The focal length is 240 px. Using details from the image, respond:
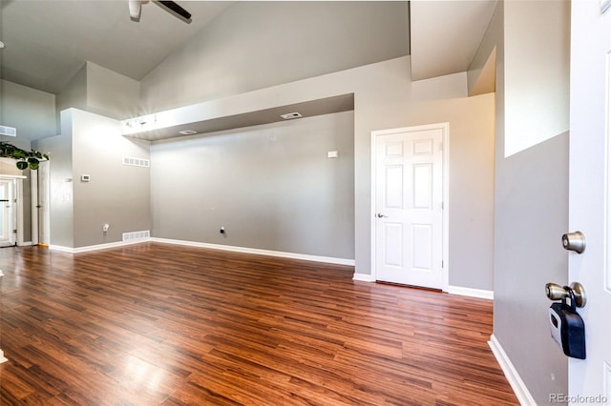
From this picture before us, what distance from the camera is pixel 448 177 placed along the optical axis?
297cm

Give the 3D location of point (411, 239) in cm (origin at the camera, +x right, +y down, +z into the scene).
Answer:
(141, 49, 318)

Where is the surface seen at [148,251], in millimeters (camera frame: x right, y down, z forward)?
(-3503, 1075, 5340)

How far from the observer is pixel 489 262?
9.23 feet

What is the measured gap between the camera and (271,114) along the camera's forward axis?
4.37 metres

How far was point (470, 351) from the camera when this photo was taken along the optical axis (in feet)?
6.10

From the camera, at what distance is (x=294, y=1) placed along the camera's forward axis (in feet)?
14.1

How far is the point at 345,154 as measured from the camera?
13.9 feet

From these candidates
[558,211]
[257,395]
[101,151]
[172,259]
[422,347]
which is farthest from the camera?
[101,151]

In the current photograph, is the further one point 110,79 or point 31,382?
point 110,79

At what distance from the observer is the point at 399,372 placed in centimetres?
164

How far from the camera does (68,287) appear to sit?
3.20 m

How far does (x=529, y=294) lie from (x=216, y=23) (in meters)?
6.78

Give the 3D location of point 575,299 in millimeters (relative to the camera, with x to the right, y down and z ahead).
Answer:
(743, 267, 660)

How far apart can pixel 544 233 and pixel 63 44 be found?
8364 mm

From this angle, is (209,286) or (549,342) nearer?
(549,342)

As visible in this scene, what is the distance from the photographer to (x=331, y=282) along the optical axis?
3393 mm

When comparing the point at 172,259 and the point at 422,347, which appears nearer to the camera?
the point at 422,347

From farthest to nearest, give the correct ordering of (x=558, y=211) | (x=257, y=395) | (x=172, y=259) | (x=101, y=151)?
(x=101, y=151), (x=172, y=259), (x=257, y=395), (x=558, y=211)

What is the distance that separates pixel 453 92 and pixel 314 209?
272cm

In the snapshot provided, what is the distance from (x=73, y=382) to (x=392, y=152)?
3.67 meters

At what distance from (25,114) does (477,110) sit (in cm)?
951

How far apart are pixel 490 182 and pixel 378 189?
1262 mm
